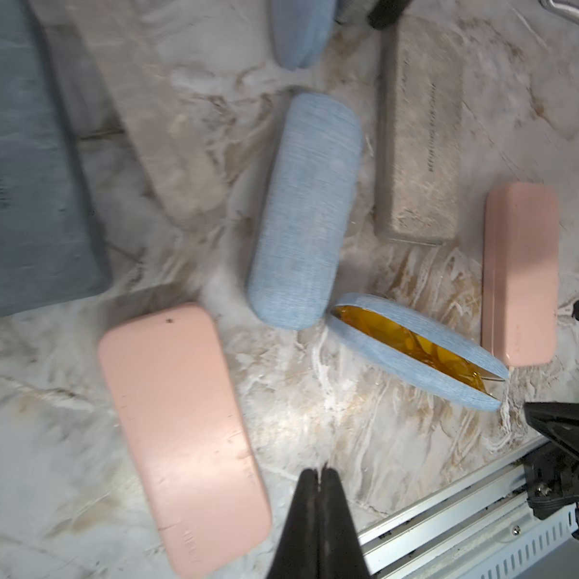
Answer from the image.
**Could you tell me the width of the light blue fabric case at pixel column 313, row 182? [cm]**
5.8

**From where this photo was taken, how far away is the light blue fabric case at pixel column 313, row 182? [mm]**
219

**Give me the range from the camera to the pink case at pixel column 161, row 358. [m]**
0.195

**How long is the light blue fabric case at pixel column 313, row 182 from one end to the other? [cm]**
15.2

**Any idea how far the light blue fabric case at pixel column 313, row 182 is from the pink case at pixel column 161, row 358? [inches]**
5.6

